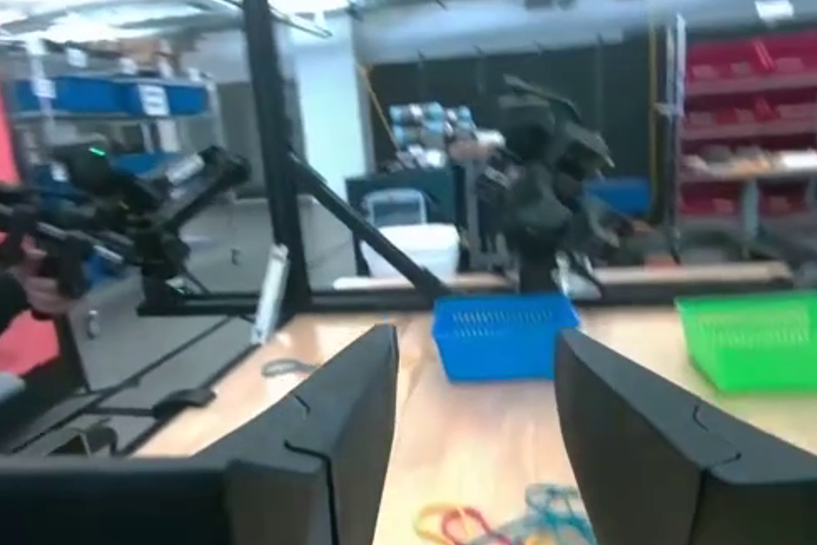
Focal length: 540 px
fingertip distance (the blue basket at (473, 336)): 44 cm
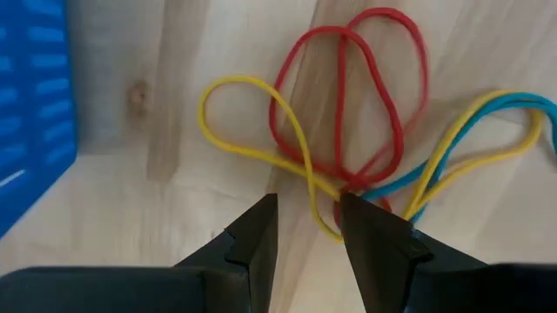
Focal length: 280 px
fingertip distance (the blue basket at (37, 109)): 9 cm
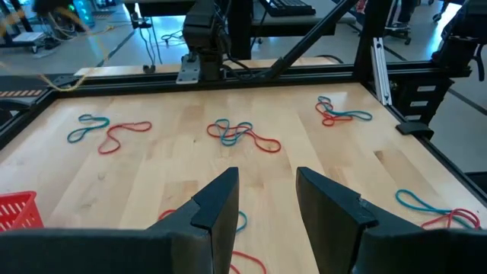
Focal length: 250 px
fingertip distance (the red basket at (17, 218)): 29 cm
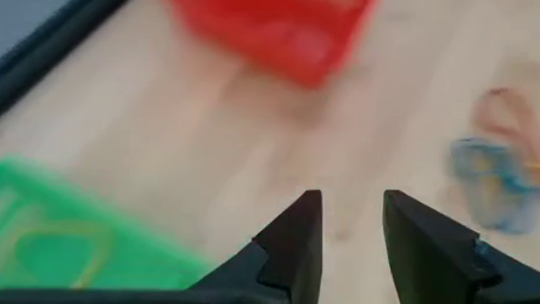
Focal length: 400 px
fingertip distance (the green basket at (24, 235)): 24 cm
